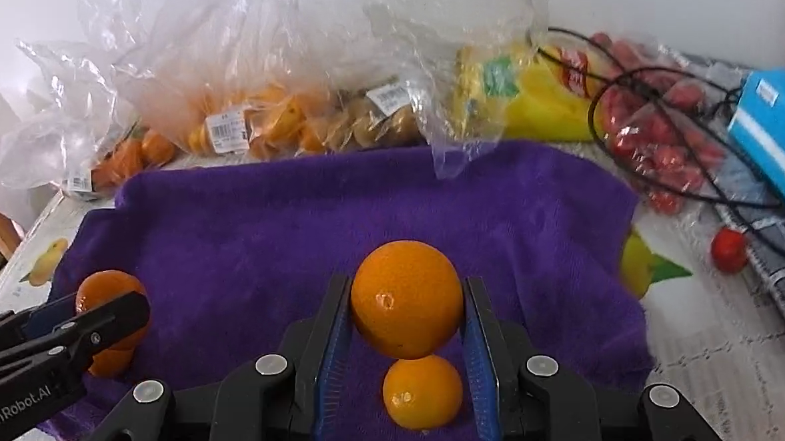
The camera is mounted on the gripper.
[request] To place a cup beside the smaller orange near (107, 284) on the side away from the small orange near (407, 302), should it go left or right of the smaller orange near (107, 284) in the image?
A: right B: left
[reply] B
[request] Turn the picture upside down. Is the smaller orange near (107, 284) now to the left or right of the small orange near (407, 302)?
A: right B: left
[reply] A
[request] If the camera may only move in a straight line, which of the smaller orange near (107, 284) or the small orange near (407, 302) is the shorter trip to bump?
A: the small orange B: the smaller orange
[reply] A
